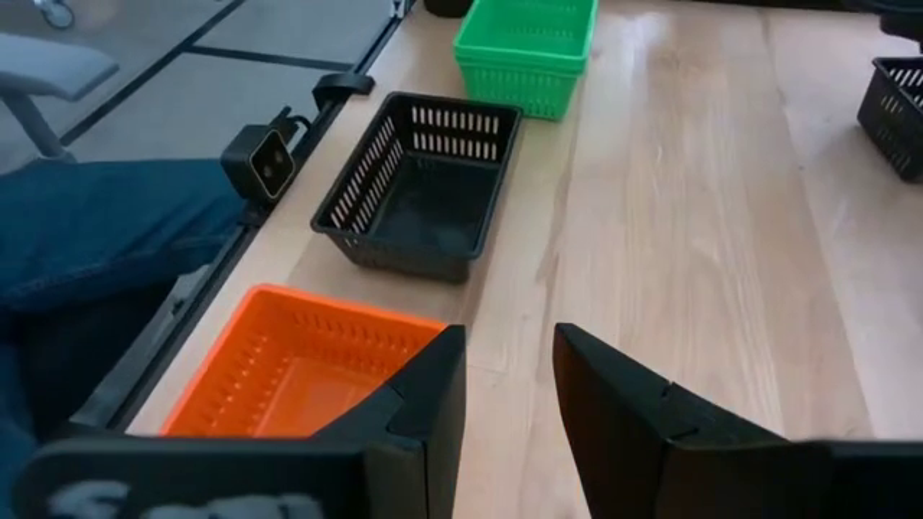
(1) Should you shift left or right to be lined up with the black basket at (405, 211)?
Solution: It's left for the black basket at (405, 211).
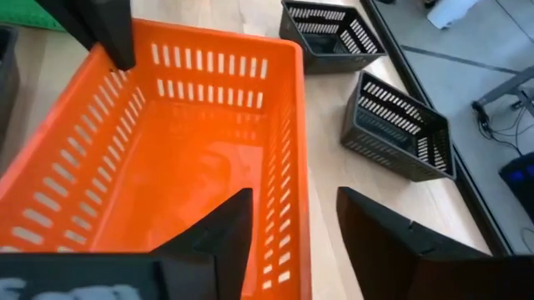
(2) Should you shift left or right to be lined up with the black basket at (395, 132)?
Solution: It's right for the black basket at (395, 132).
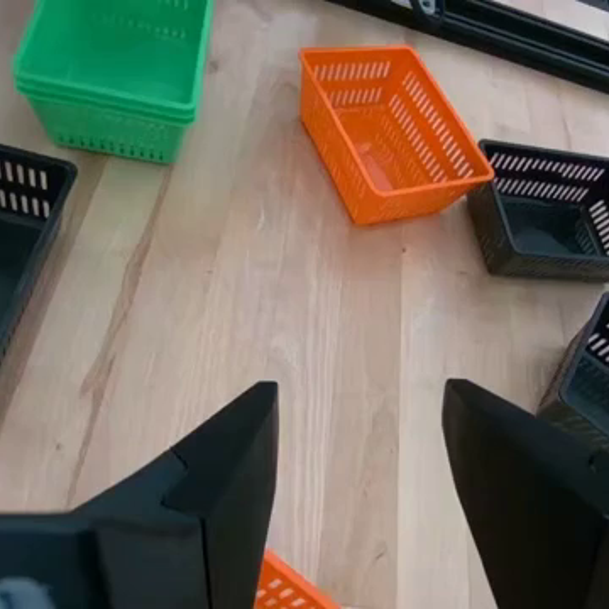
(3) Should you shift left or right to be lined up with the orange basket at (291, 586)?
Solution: It's left for the orange basket at (291, 586).
